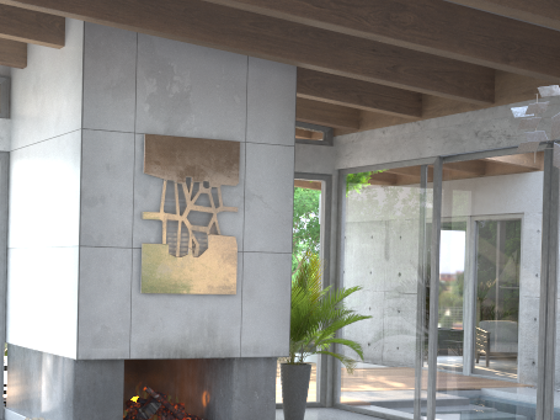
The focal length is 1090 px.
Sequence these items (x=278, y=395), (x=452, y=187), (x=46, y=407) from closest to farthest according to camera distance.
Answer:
(x=46, y=407) → (x=452, y=187) → (x=278, y=395)

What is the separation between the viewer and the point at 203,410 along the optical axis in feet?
33.6

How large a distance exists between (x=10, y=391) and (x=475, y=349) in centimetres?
458

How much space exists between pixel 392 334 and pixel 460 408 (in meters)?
1.24

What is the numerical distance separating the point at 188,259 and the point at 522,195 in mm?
3155

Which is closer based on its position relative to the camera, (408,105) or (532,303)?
(532,303)

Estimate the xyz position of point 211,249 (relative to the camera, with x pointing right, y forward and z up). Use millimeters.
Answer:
(-601, 9498, -344)

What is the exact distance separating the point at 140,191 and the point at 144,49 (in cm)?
119

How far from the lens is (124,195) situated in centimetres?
916

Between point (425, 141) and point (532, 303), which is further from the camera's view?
point (425, 141)

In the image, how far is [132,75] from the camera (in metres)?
9.24

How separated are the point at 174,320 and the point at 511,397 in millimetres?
3249

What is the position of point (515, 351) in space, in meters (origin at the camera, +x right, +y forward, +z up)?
(2.15, 10.18, -1.31)

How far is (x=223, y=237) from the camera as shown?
31.4ft

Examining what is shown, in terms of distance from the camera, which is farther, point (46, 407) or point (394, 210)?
point (394, 210)

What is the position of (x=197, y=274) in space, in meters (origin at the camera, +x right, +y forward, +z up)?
(-0.71, 9.42, -0.55)

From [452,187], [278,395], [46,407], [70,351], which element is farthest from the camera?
[278,395]

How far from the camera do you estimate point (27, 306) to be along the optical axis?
10.1m

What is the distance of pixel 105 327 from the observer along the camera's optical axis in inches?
355

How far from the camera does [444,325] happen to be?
11.1 m

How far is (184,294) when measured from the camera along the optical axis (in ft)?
30.8

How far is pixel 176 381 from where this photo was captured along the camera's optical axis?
35.4ft

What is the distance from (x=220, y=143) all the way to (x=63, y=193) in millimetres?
1438
